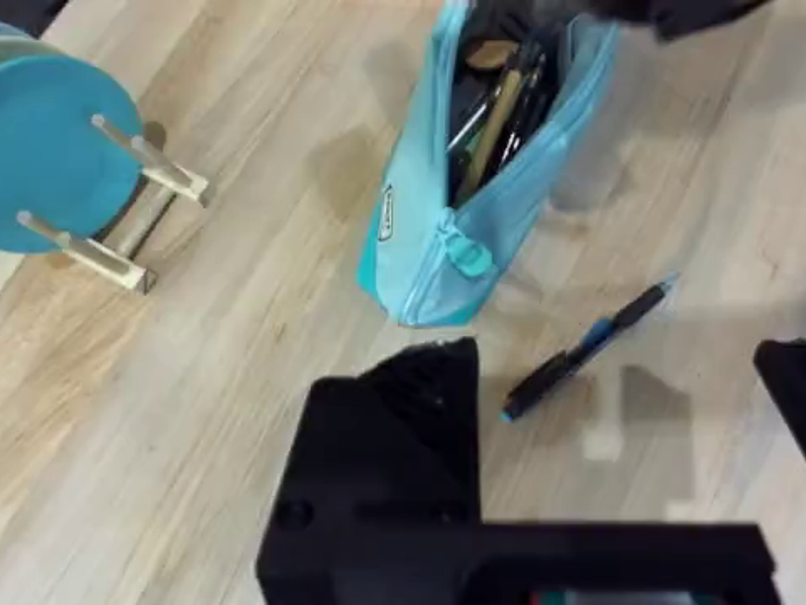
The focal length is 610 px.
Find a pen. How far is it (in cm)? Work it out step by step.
Location: (561, 367)
Endpoints: (502, 415), (670, 276)
Size in the image = √((670 − 502)² + (415 − 276)²) = 218 px
Real size ≈ 14.4 cm
Depth = focal length × real size ÷ size in the image = 610 × 14.4 ÷ 218 = 40.3 cm
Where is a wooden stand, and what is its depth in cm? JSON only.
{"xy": [180, 184], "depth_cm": 38.9}
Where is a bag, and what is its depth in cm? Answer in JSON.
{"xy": [439, 252], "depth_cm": 30.7}
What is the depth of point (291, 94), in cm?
42.5
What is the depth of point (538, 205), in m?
0.356
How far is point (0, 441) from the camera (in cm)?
37.1
